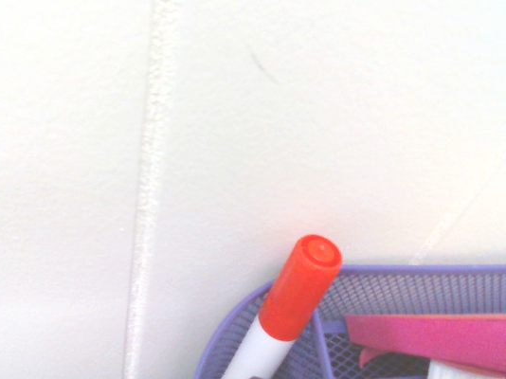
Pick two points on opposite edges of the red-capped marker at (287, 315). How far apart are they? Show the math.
Physical span ≈ 1.4 cm
Edge pixels: (264, 302), (305, 325)
Span in the image = sqrt((305 - 264)^2 + (325 - 302)^2) = 47 px
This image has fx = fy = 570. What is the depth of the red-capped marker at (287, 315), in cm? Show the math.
Depth = focal length * physical span / span in the image = 570 * 1.4 / 47 = 17.0 cm
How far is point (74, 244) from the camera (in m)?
0.162
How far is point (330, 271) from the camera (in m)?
0.160
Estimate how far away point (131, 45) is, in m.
0.117
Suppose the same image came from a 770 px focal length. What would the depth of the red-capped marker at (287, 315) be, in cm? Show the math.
Depth = focal length * physical span / span in the image = 770 * 1.4 / 47 = 22.9 cm
